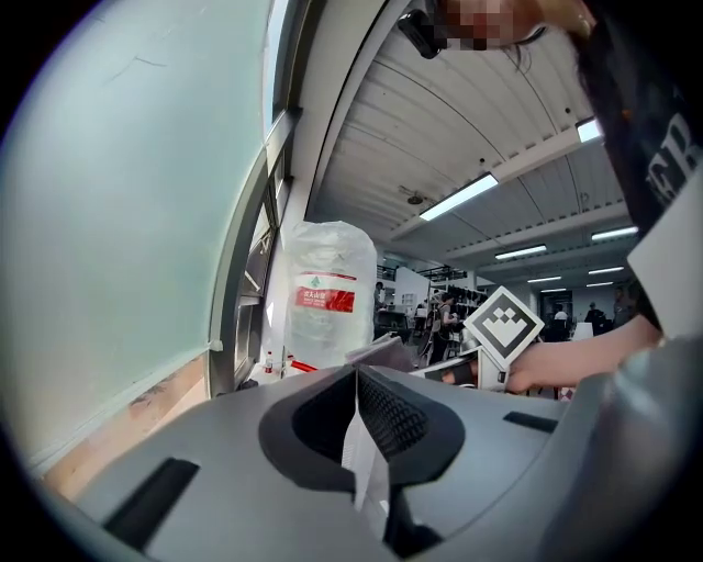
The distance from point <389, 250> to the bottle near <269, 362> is 361 centimetres.
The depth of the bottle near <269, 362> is 130 centimetres.
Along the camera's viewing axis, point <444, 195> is 224 centimetres out.
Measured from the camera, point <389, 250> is 412 centimetres away.
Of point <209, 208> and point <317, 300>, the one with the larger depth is point <209, 208>.
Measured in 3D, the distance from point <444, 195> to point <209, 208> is 285 centimetres.
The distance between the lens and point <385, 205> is 276 centimetres.
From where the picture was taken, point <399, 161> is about 180 centimetres away.
